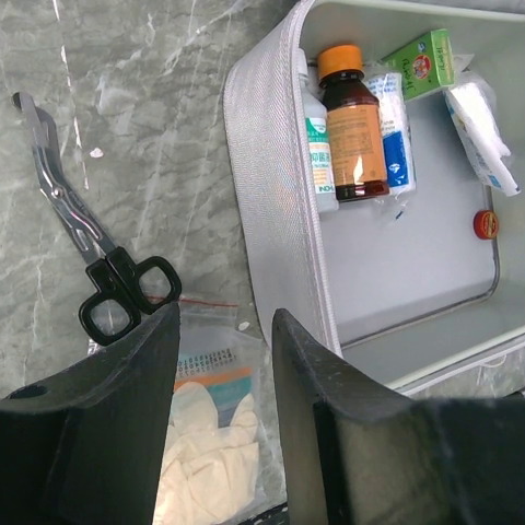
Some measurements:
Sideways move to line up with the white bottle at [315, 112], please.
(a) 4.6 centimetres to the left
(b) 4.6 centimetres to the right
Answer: b
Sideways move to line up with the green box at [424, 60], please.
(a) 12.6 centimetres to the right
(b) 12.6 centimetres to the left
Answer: a
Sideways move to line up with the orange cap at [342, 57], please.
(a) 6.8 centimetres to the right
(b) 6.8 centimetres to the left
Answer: a
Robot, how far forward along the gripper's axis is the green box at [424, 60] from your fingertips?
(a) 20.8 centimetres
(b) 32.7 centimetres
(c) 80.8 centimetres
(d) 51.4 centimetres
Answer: a
